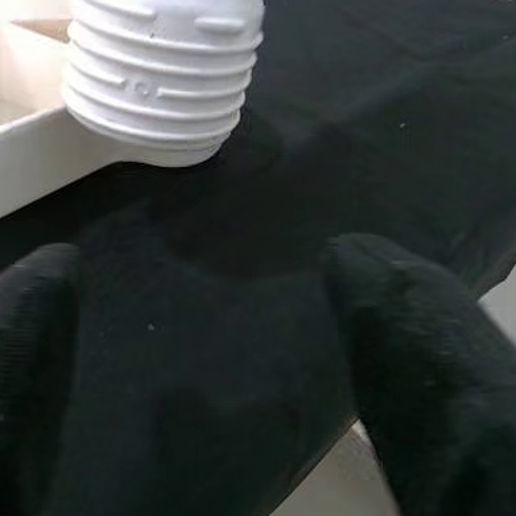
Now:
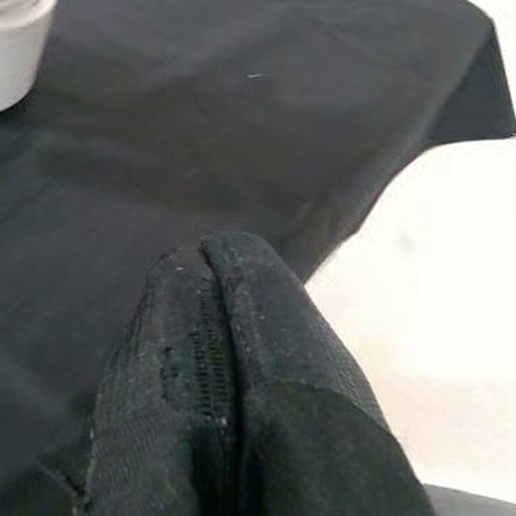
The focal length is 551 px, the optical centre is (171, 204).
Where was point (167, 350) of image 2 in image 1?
on the gripper
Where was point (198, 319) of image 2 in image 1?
on the gripper
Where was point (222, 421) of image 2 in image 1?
on the gripper
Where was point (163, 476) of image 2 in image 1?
on the gripper
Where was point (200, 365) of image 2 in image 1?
on the gripper
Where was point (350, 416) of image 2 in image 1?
on the gripper
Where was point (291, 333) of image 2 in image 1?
on the gripper
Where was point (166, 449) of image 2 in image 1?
on the gripper
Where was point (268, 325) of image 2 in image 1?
on the gripper
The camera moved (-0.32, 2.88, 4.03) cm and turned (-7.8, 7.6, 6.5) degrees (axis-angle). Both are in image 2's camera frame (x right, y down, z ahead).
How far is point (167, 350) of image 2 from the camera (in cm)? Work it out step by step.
In image 1: it moves with the camera, so can't triangulate
Estimated depth ~ 6.0 cm
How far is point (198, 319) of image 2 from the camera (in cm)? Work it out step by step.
In image 1: it moves with the camera, so can't triangulate
Estimated depth ~ 6.4 cm
